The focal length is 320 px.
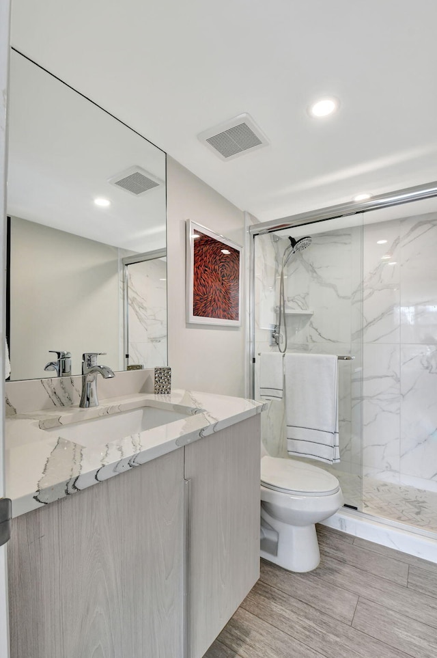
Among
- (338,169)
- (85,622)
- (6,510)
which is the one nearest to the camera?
(6,510)

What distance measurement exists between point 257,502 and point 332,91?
1646 mm

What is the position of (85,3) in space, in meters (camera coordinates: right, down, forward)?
(-0.39, -0.95, 0.92)

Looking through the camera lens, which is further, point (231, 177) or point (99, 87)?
point (231, 177)

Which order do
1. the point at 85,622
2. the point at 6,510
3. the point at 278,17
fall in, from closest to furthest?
the point at 6,510 → the point at 85,622 → the point at 278,17

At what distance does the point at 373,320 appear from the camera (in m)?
2.68

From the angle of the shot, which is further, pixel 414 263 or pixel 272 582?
pixel 414 263

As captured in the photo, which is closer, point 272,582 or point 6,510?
point 6,510

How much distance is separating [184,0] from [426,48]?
806 mm

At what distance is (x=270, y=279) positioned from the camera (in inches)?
89.3

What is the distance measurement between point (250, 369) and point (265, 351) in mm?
196

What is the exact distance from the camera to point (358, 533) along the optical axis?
6.19 feet

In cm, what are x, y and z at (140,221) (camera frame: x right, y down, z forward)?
(-38, -52, 153)

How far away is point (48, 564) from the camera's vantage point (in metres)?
0.57

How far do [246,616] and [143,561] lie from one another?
933mm

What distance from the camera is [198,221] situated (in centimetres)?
190

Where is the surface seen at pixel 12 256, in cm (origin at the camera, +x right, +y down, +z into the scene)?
(-69, -24, 106)

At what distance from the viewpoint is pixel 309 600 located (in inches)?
55.7

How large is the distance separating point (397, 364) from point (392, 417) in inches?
17.0

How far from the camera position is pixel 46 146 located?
3.82ft

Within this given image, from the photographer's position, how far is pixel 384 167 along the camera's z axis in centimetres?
181

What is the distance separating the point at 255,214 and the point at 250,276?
1.69 feet

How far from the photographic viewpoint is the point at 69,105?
122 centimetres
